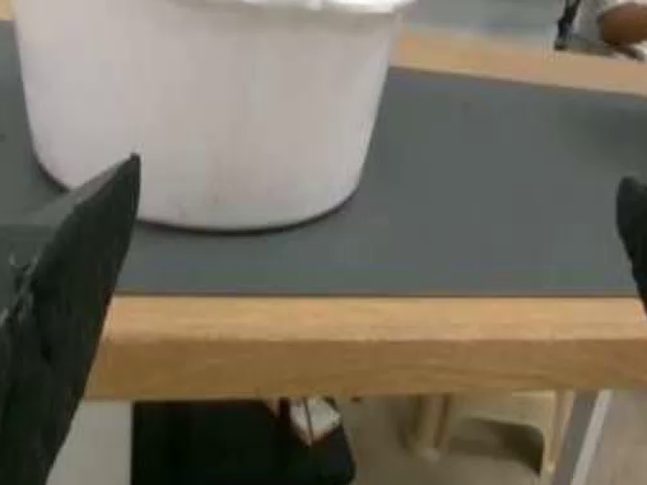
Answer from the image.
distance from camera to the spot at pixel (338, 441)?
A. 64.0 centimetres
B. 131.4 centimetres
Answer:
B.
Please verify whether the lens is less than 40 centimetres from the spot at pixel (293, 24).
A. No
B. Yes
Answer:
B.
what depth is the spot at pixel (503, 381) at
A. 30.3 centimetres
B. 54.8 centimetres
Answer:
A.
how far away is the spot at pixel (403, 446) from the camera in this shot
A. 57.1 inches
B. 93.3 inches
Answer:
A.
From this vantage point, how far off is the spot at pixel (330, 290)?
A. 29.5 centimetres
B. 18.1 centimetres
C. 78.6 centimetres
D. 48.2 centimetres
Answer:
A.
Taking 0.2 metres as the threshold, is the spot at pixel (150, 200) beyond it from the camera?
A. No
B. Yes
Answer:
B.
